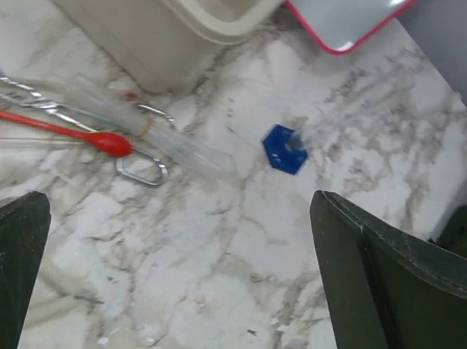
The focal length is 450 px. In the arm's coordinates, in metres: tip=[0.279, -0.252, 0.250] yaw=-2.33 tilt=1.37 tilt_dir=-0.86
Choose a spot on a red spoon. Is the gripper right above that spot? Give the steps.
Red spoon: pixel (109, 142)
Going straight down, the gripper lands at: (60, 298)
Gap right in the picture: about 0.021 m
Gap up in the picture: about 0.127 m
Picture right, in the arm's axes = (cos(yaw), sin(yaw)) = (cos(-2.33), sin(-2.33)) = (-0.688, -0.725)
Picture up, in the arm's axes = (-sin(yaw), cos(yaw)) = (0.725, -0.688)
Move = gap right * picture right + gap up * picture up = 0.021 * (-0.688, -0.725) + 0.127 * (0.725, -0.688) = (0.078, -0.103) m
New position = tip + move = (0.279, -0.252) + (0.078, -0.103) = (0.357, -0.355) m
Distance to move = sqrt(0.078^2 + (-0.103)^2) = 0.129 m
Lined up (within 0.02 m)? 0.129 >= 0.02, so no
